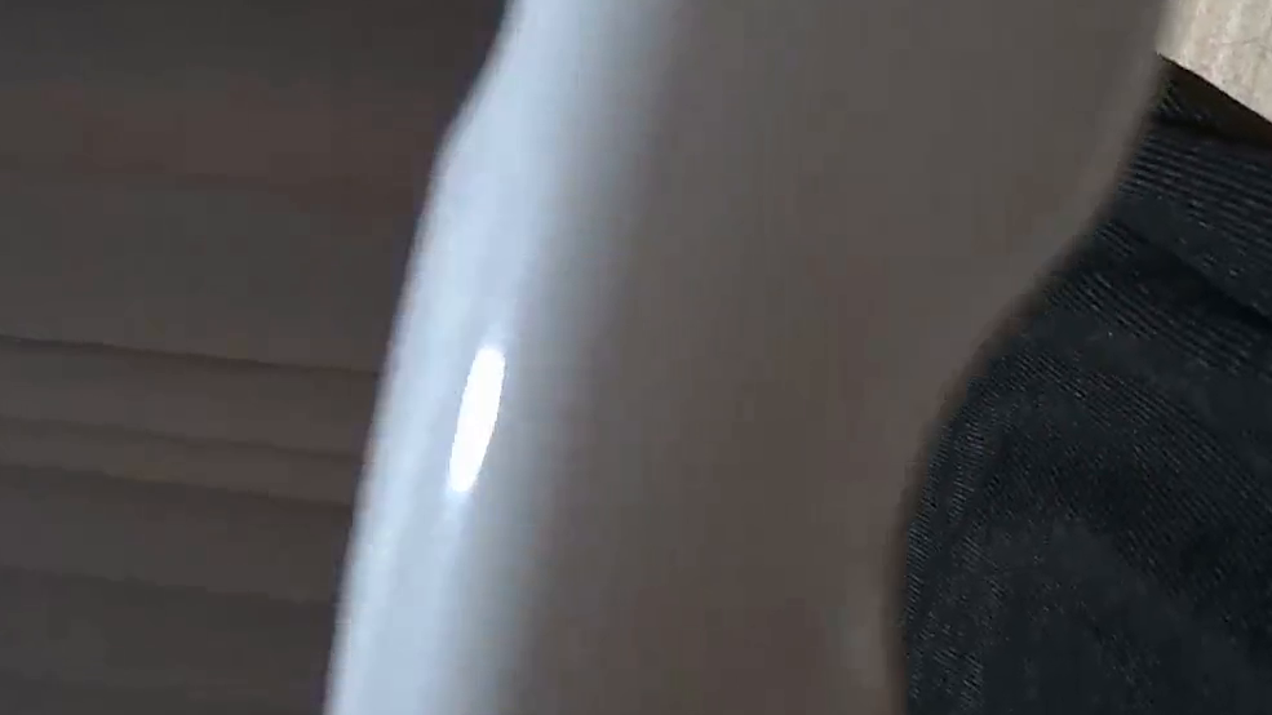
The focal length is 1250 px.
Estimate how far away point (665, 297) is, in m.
0.066
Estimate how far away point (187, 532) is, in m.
1.478
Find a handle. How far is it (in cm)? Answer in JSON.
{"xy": [806, 100], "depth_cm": 6.4}
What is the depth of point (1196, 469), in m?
0.198
